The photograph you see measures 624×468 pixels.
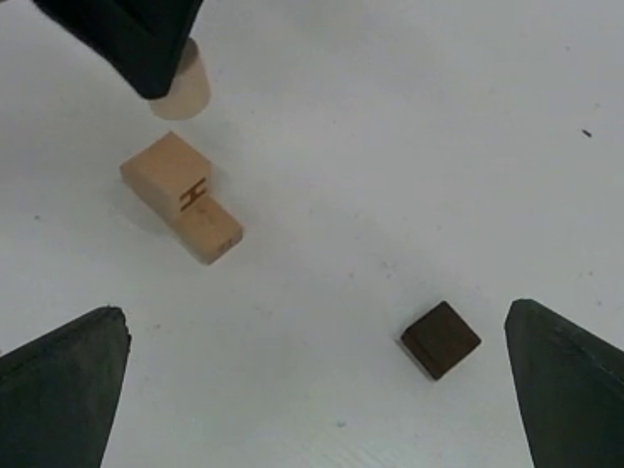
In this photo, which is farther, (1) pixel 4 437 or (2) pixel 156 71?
(2) pixel 156 71

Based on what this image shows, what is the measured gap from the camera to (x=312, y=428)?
0.323 meters

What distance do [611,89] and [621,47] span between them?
0.048 meters

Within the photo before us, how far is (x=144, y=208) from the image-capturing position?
37.4 centimetres

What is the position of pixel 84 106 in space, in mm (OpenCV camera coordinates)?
(-138, -78, 405)

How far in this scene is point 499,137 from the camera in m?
0.430

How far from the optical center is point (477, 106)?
442 mm

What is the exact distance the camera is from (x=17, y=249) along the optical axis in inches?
13.90

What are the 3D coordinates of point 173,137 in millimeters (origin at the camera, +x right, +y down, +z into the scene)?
(-72, -50, 349)

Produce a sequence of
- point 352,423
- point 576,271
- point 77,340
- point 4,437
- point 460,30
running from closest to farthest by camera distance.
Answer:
point 4,437 → point 77,340 → point 352,423 → point 576,271 → point 460,30

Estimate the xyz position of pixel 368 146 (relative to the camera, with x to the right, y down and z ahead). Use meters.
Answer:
(0.036, -0.055, 0.415)

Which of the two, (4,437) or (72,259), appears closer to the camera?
(4,437)

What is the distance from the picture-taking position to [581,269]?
386 mm

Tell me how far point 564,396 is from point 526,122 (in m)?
0.361

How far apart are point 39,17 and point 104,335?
36.7cm

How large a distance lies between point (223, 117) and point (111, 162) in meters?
0.073

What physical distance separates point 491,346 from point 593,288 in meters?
0.079

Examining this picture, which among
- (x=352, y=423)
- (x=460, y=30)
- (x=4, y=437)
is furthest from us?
(x=460, y=30)

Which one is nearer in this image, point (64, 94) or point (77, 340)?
point (77, 340)

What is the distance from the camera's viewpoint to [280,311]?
13.87 inches

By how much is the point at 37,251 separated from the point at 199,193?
91mm

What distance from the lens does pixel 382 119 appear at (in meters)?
0.426

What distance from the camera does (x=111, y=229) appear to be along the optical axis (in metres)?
0.365
